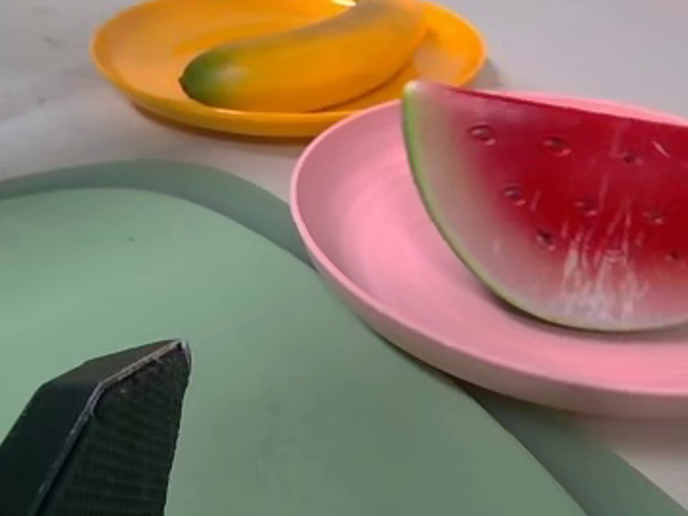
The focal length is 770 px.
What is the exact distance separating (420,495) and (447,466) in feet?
0.039

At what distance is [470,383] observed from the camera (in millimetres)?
222

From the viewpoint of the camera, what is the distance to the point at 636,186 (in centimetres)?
22.8

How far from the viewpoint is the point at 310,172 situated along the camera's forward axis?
0.280 meters

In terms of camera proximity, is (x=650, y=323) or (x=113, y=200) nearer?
(x=650, y=323)

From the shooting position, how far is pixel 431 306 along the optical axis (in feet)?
0.822

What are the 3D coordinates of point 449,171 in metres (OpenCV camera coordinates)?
(0.033, -0.027, 0.239)

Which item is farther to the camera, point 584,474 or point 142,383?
point 584,474

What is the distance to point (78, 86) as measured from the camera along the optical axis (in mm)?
411

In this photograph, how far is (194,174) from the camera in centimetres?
32.4

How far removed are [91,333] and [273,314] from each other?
0.184 ft

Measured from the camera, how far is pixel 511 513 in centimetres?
18.4

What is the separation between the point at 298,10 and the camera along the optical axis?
0.487m

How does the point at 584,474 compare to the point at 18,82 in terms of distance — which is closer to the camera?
the point at 584,474

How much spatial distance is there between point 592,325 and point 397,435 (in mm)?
79

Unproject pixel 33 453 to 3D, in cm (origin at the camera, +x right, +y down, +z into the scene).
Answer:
(-2.8, 1.7, 6.8)

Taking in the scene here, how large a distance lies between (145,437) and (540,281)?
17.7 centimetres
